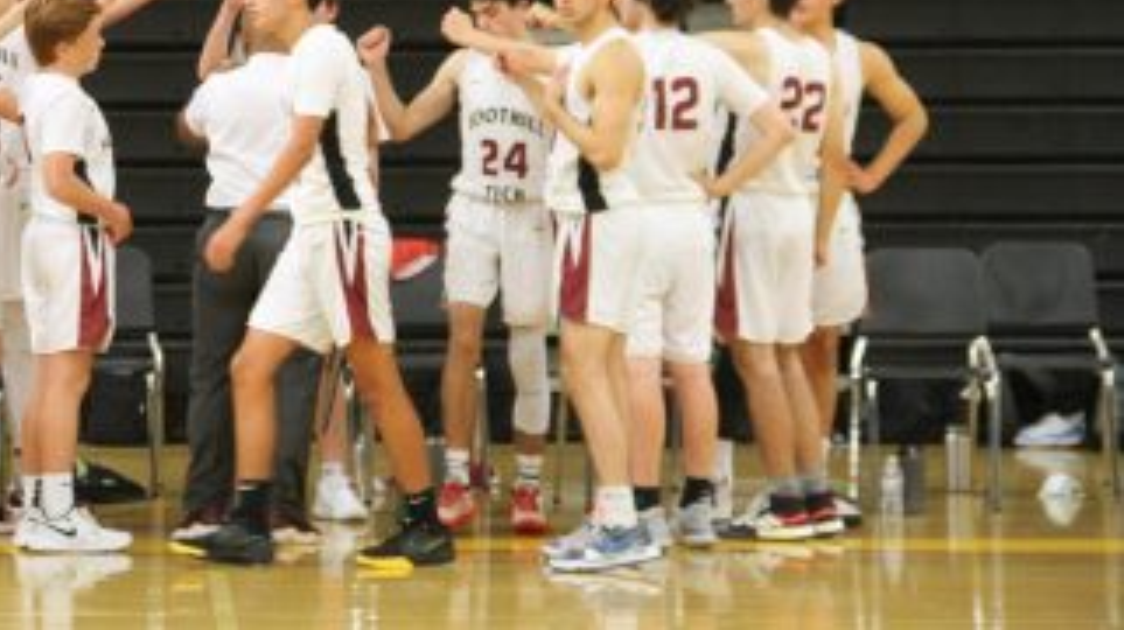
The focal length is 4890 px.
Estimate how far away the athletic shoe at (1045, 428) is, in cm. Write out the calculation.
Edges: (1014, 437), (1084, 435)
Actual span parallel to the image plane ≈ 31.6 cm
Apparent span = sqrt((1084 - 1014)^2 + (437 - 435)^2) = 70 px
Depth = focal length * actual span / apparent span = 4890 * 31.6 / 70 = 2207.5 cm
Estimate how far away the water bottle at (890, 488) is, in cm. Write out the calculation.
Edges: (892, 453), (891, 515)
Actual span parallel to the image plane ≈ 22.8 cm
Apparent span = sqrt((892 - 891)^2 + (515 - 453)^2) = 62 px
Depth = focal length * actual span / apparent span = 4890 * 22.8 / 62 = 1798.3 cm
